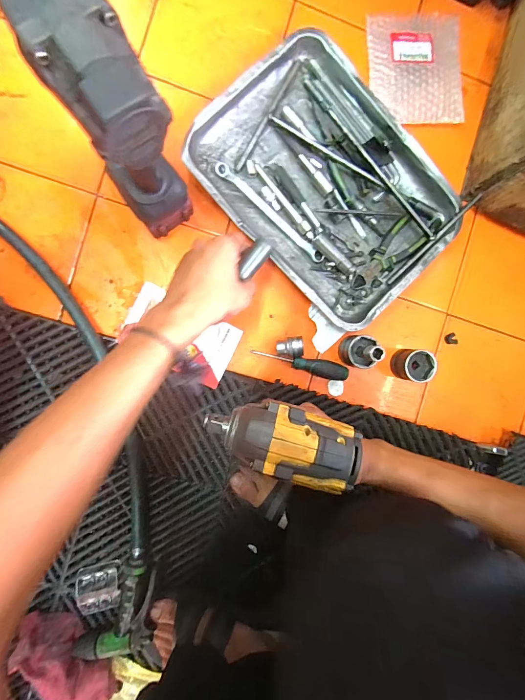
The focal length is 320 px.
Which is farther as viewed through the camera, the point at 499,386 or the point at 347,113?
the point at 499,386

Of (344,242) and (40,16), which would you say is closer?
(40,16)

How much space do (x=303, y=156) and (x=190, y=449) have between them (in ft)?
1.64

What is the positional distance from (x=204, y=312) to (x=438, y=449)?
45.4cm

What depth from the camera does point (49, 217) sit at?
471mm

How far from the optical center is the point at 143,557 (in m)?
0.48

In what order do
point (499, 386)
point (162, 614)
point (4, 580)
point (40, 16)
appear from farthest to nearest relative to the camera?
point (499, 386), point (162, 614), point (40, 16), point (4, 580)

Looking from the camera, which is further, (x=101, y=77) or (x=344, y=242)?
(x=344, y=242)

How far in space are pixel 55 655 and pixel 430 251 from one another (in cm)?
82.4

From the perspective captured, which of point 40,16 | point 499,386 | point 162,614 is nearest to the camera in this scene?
point 40,16

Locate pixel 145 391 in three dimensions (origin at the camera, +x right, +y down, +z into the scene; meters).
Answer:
(-0.092, 0.032, 0.248)

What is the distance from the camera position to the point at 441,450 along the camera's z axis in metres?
0.52

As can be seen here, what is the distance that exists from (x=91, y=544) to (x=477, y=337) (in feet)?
2.37

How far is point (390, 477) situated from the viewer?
33.0cm

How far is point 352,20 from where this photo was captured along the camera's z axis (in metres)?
0.52

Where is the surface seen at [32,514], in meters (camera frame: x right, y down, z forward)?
(-0.133, 0.095, 0.184)

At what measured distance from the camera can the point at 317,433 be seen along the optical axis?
25.9 centimetres

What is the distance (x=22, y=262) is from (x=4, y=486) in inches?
16.11

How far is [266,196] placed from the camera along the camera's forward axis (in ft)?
1.58

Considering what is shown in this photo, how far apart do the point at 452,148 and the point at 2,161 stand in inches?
29.30

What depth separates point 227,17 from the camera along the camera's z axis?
48.7 cm

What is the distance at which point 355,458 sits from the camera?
25.5cm

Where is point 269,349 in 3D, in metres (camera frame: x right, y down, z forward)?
(0.012, 0.000, 0.514)
